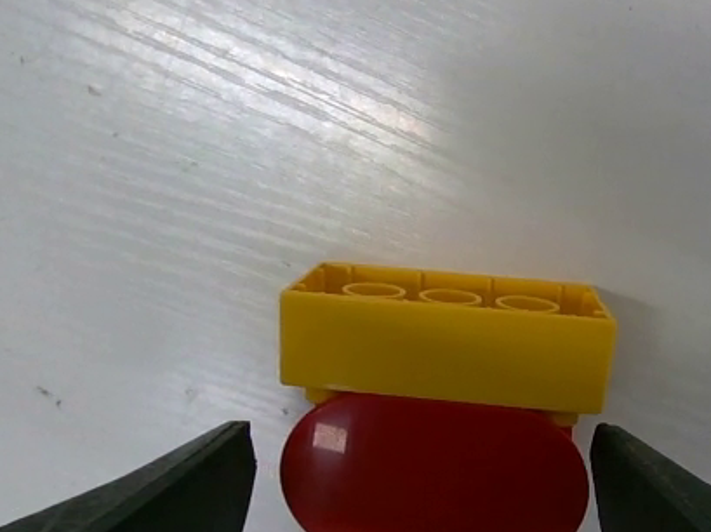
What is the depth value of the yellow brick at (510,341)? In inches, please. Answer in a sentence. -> The yellow brick at (510,341) is at a depth of 4.9in.
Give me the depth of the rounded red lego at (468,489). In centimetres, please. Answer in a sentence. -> The camera is separated from the rounded red lego at (468,489) by 13.2cm.
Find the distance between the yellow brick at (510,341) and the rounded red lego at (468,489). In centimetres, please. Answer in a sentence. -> The Euclidean distance from the yellow brick at (510,341) to the rounded red lego at (468,489) measures 3.0cm.
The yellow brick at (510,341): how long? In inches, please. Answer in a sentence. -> In real life, the yellow brick at (510,341) is about 2.4in long.
